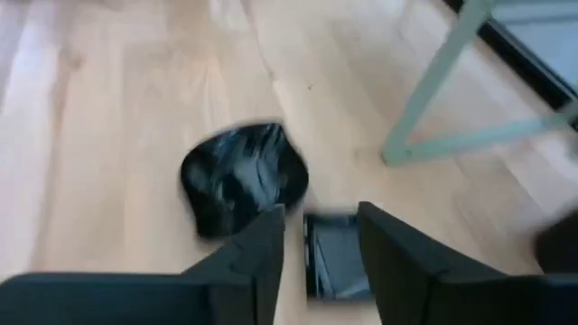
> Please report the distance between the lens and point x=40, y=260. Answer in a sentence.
Looking through the camera, point x=40, y=260 is about 18.6 centimetres away.
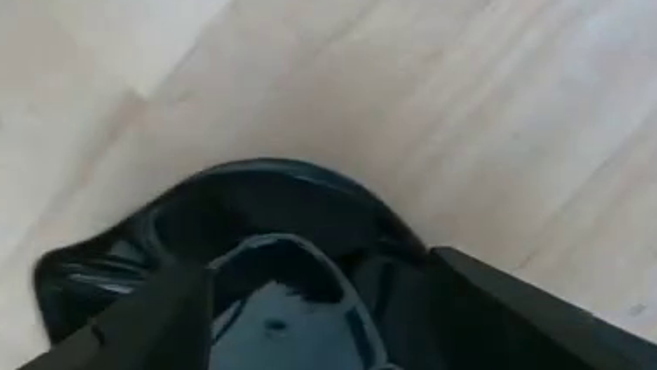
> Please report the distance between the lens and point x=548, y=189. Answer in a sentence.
Looking through the camera, point x=548, y=189 is about 13.9 centimetres away.
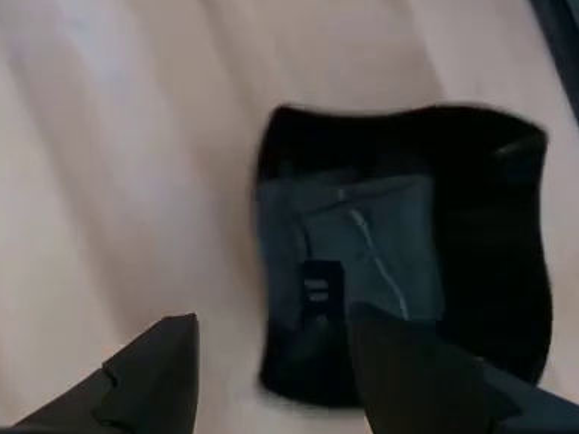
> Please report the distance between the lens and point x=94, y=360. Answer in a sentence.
Looking through the camera, point x=94, y=360 is about 15.3 centimetres away.
